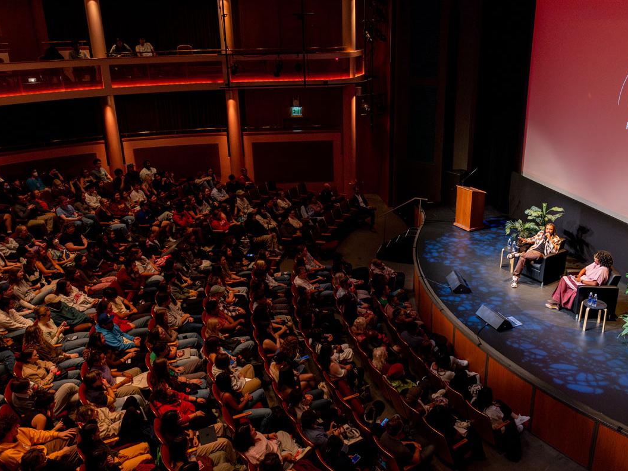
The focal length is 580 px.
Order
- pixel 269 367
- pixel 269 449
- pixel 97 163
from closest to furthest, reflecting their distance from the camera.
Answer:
pixel 269 449 → pixel 269 367 → pixel 97 163

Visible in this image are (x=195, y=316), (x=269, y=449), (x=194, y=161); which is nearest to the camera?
(x=269, y=449)

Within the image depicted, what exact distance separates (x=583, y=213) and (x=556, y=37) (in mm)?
3095

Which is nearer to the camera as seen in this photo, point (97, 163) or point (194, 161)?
point (97, 163)

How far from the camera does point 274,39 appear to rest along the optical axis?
16.2m

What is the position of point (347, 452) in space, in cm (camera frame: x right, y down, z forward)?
(33, 210, 556)

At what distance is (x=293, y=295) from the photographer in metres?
8.75

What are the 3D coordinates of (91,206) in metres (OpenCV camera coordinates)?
(-4.41, -0.57, 11.77)

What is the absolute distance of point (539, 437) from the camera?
6.23 meters

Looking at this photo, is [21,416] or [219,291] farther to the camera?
[219,291]

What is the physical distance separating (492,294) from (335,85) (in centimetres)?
849

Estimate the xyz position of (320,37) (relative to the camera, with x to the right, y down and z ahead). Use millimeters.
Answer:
(197, -5532, 16096)

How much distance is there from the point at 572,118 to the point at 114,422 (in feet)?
26.7

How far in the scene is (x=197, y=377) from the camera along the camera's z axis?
6681 millimetres

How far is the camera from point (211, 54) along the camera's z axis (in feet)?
48.4

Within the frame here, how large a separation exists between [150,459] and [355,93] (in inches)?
454

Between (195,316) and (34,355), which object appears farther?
(195,316)

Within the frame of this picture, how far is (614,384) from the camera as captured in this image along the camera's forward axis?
6084 mm

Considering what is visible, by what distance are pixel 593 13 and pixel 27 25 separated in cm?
1292

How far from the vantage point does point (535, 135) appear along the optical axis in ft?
34.8

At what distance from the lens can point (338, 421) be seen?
595 centimetres

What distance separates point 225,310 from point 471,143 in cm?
696

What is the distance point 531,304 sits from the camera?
7936 mm
